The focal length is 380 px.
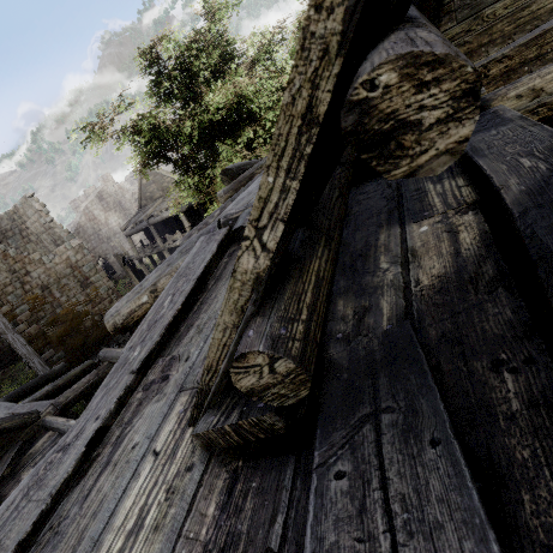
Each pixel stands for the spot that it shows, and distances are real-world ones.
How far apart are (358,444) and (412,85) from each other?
0.89 meters

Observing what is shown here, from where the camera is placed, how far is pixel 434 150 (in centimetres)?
74

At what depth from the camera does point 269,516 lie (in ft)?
3.80

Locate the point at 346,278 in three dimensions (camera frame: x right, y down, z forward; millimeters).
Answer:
(382, 17, 2134)

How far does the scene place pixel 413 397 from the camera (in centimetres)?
114

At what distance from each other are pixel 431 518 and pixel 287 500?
52 cm

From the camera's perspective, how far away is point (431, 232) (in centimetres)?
209

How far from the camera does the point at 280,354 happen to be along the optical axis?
102 cm

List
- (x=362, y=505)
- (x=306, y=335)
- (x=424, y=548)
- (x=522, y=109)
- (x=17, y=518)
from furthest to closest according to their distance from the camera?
(x=522, y=109), (x=17, y=518), (x=306, y=335), (x=362, y=505), (x=424, y=548)

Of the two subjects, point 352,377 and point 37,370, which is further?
point 37,370

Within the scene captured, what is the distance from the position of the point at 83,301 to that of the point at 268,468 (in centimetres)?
2528

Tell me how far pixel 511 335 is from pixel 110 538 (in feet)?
5.29

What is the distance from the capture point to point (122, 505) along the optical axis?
4.96ft

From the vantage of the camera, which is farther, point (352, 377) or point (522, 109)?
point (522, 109)

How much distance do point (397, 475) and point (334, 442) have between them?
9.8 inches

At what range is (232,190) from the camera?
28.7ft

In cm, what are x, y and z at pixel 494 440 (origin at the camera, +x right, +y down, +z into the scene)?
(58, 44, 102)

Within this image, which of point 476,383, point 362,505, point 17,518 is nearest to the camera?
point 362,505

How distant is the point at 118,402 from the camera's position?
7.04 feet

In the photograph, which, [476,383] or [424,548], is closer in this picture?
[424,548]

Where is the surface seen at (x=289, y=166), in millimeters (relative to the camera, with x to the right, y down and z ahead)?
(29, -253, 896)

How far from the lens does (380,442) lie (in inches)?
40.9

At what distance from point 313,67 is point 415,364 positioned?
3.16 ft
